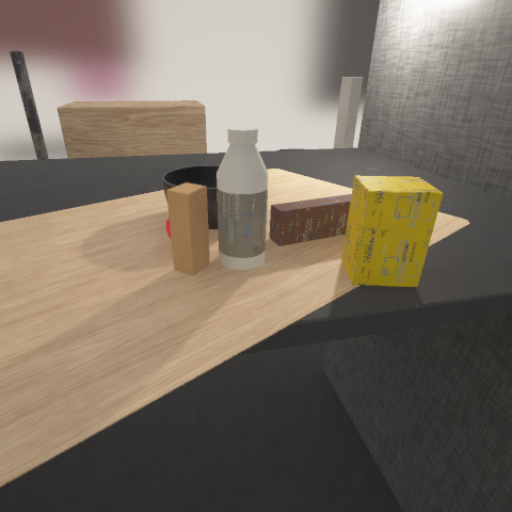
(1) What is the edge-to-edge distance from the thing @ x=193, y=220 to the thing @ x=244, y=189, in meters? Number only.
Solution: 0.012
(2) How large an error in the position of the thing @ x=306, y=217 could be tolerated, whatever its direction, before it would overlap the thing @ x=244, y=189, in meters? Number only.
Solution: 0.030
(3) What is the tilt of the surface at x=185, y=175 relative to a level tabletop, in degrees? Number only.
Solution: 87
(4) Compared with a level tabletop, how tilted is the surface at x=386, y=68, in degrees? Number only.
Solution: 90
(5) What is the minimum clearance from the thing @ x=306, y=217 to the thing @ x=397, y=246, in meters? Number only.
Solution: 0.059
